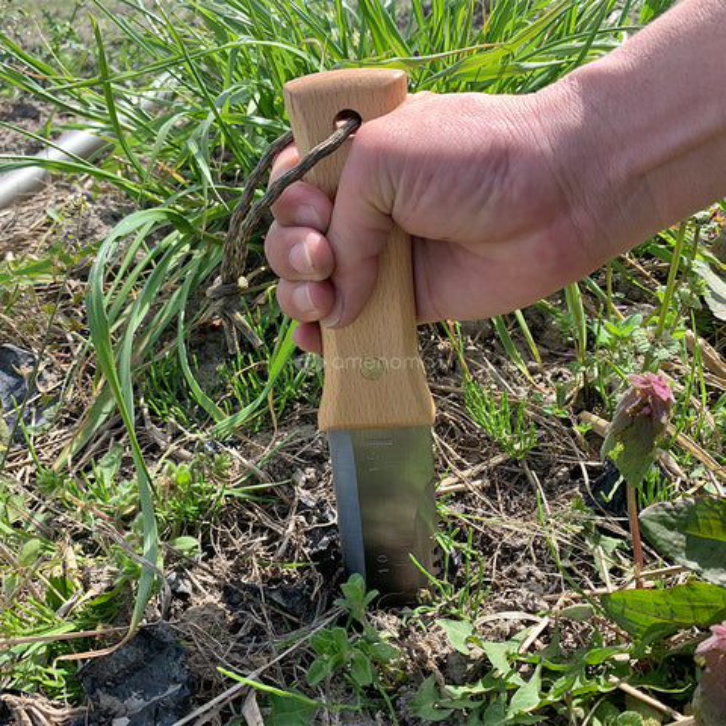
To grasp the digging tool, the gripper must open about 4.1cm.
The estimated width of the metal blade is 4.4cm.
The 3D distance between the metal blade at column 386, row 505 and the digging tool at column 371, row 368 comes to 6.9cm.
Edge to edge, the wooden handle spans 4.5cm.
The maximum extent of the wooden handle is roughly 15.1cm.
